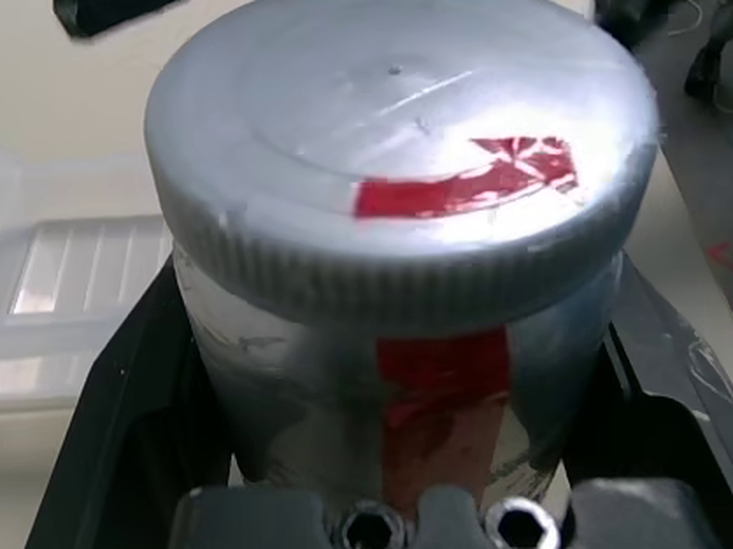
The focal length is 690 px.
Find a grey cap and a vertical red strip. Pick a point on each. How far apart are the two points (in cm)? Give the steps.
Grey cap: at (398, 153), depth: about 6.8 cm
Vertical red strip: at (442, 420), depth: about 7.3 cm
Gap in the image plane: about 2.8 cm
Depth gap = 7.3 - 6.8 = 0.5 cm
Straight-line distance = sqrt(gap in the image plane^2 + depth gap^2) = sqrt(2.8^2 + 0.5^2) = 2.8 cm
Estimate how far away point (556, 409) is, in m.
0.08
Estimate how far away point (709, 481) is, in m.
0.07
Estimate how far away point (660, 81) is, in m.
1.48
